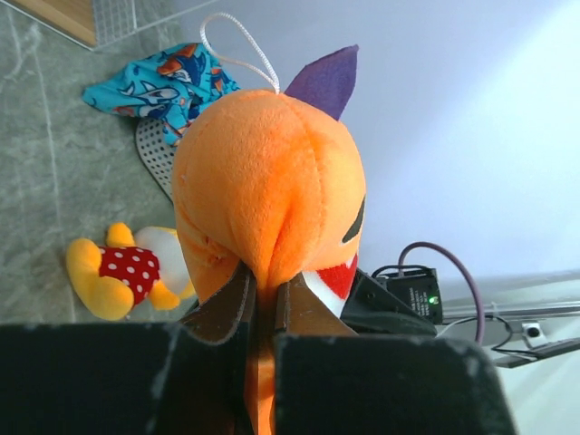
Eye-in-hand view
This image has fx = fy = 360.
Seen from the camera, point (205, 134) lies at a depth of 0.117 m.
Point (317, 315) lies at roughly 0.083 m from the camera.
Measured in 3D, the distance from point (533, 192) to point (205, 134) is 0.855 m.
